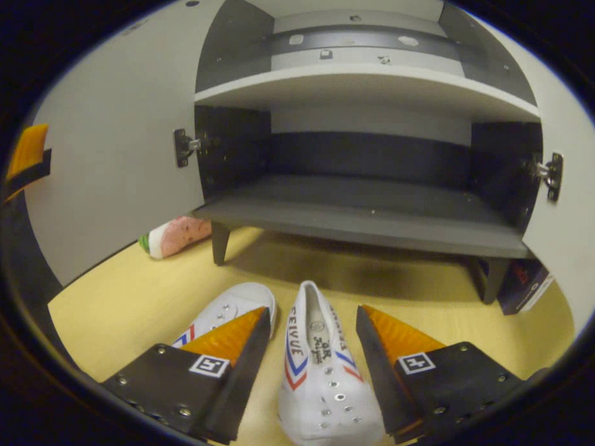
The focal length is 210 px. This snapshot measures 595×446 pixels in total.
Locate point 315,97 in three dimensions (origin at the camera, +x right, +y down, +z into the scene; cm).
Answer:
(2.6, -24.6, 29.3)

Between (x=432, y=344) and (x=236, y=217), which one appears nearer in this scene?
(x=432, y=344)

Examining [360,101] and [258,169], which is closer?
[360,101]

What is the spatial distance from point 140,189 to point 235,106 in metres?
0.247

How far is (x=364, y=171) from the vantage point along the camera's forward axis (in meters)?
0.439

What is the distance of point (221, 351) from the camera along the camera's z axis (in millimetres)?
86

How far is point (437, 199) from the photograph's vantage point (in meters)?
0.286

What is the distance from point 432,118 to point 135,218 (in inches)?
22.33

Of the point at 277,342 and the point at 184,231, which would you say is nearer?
the point at 277,342

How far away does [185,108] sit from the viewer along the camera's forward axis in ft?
0.725

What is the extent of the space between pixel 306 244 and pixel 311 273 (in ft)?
0.304

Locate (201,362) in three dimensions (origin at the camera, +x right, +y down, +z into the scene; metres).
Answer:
(-0.046, 0.072, 0.067)

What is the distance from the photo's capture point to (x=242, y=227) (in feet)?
1.625

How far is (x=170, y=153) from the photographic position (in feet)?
0.732

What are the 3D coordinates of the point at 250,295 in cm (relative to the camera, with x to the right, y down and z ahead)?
(-5.8, 9.9, 23.2)

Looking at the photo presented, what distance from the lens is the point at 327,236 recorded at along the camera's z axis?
0.220 meters

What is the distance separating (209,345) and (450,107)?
0.445 meters

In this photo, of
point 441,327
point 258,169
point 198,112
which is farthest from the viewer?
point 258,169

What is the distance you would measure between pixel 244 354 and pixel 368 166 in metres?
0.454

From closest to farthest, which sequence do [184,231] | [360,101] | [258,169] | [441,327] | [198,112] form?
[441,327]
[198,112]
[360,101]
[184,231]
[258,169]

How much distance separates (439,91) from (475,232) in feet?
0.687

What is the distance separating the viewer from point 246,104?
1.037 ft

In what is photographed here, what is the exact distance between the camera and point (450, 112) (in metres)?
0.252
